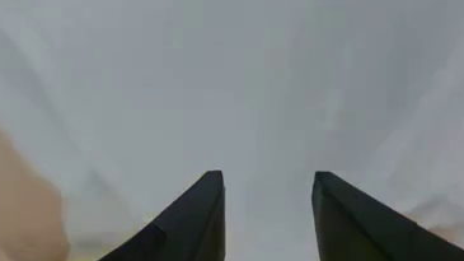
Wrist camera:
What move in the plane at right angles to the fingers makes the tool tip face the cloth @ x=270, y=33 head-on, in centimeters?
Right: 0.8cm, up: 2.7cm
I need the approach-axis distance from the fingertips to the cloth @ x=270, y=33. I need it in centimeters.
8.0cm
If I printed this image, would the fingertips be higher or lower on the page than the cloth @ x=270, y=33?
Lower
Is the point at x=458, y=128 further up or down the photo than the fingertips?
Up
